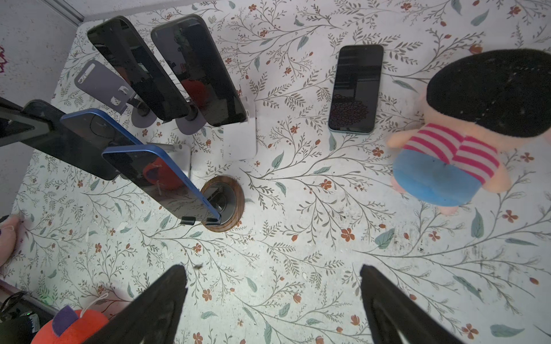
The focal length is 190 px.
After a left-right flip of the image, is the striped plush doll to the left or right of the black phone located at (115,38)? left
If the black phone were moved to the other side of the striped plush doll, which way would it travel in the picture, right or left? right
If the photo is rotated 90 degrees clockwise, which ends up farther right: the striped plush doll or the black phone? the black phone
